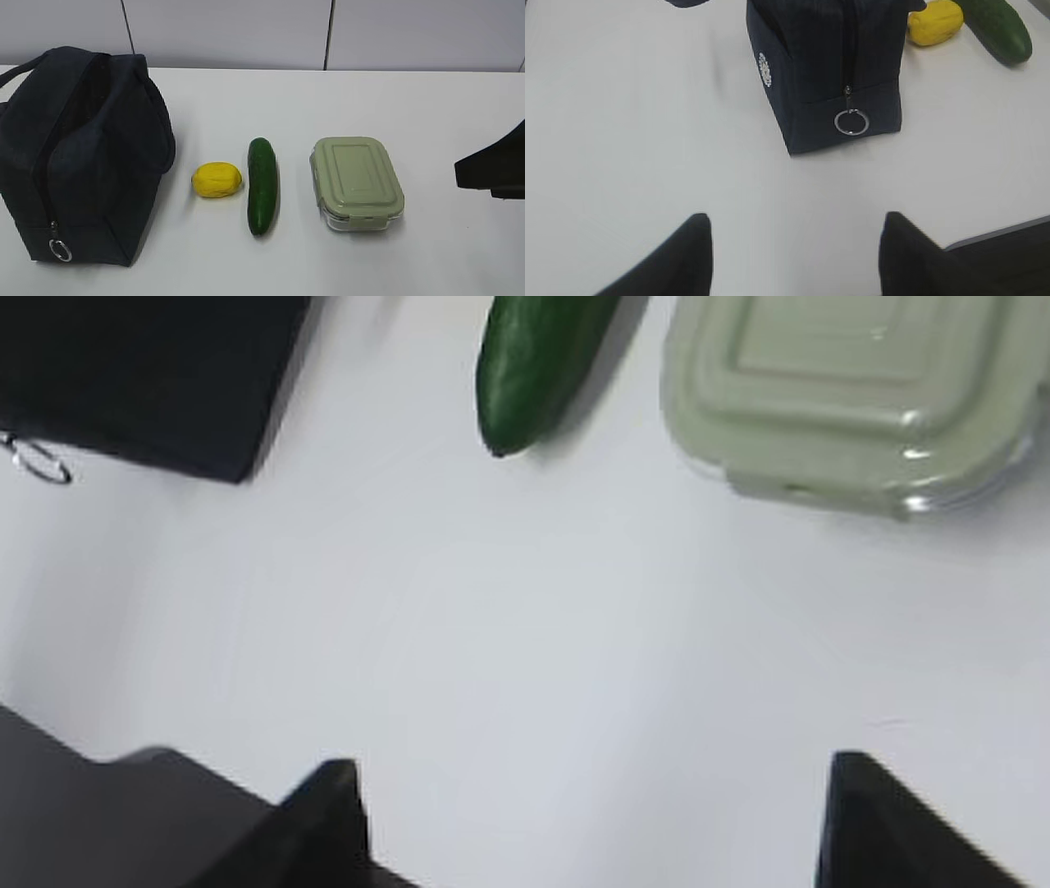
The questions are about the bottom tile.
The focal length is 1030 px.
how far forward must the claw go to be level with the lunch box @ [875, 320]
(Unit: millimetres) 164 mm.
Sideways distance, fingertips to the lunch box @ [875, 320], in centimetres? Right 7.5 cm.
